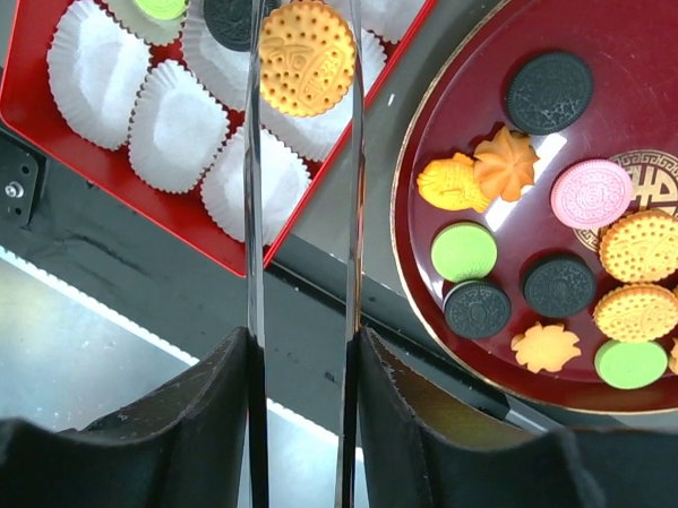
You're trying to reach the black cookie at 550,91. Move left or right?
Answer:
I'm going with right.
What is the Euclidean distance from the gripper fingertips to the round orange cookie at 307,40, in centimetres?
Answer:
12.0 centimetres, roughly.
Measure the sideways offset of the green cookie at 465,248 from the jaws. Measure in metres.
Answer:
Should be 0.108 metres to the right.
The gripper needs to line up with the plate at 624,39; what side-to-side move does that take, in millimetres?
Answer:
Close to 177 millimetres to the right.
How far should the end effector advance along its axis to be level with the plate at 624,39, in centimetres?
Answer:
17.8 centimetres along the approach axis.
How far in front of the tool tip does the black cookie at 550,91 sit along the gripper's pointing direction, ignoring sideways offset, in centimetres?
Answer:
Close to 16.3 centimetres.
